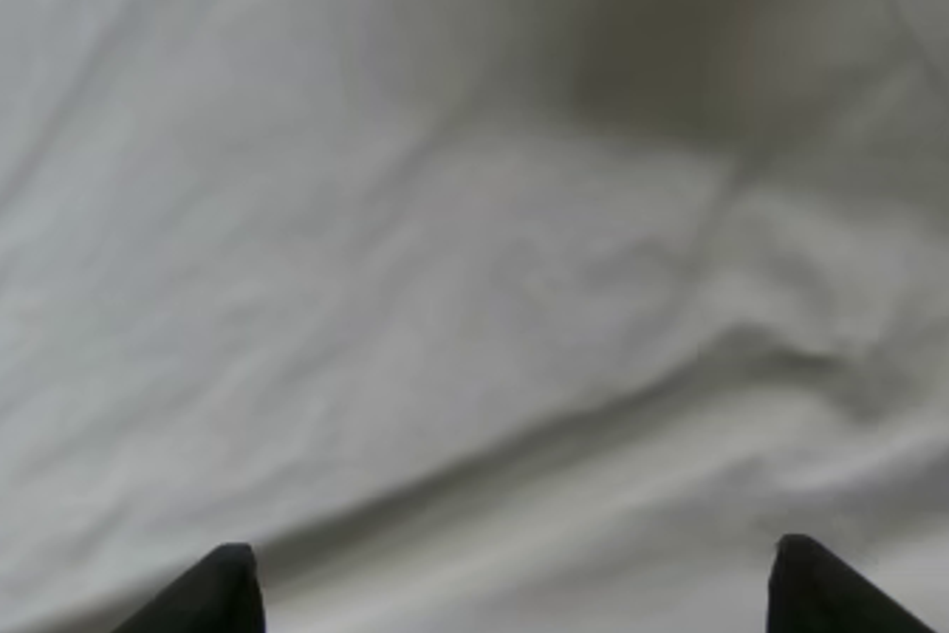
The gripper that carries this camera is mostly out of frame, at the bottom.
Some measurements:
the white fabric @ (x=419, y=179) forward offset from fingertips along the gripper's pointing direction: 4.6 in.
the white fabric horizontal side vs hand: Left.
